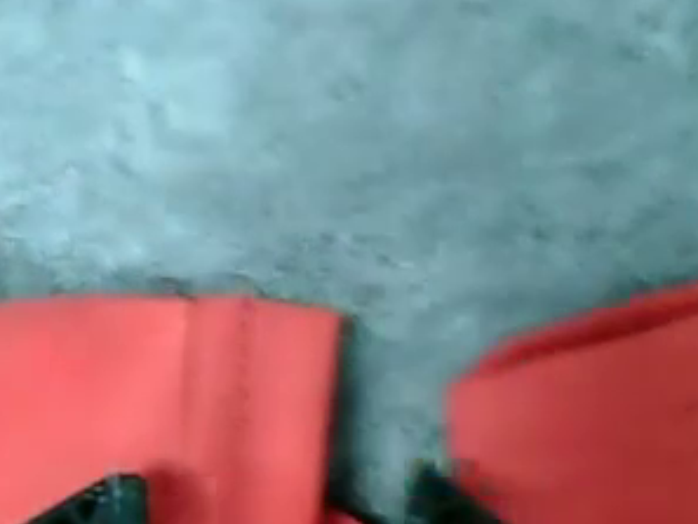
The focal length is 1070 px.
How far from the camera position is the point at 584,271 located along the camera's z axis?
14.6 centimetres

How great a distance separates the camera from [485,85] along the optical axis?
13.6cm

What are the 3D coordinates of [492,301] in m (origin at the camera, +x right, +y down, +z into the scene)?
(0.019, 0.005, 0.146)

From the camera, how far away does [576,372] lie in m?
0.143

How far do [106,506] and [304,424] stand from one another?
0.029 m

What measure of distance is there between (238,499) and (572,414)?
0.146 ft

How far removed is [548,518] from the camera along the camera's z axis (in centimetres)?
14.5

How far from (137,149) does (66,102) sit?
10mm

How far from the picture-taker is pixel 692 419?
0.472 feet

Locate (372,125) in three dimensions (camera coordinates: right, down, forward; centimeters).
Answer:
(0.3, -1.7, 13.5)

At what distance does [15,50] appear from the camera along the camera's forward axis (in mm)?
126

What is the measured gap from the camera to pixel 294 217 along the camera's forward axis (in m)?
0.138

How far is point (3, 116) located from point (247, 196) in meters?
0.032

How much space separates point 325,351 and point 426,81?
3.6 centimetres

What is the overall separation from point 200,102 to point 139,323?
0.029m

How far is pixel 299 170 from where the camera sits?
0.446ft

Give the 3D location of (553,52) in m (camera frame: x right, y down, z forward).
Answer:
(0.024, -0.025, 0.136)

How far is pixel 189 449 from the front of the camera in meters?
0.134
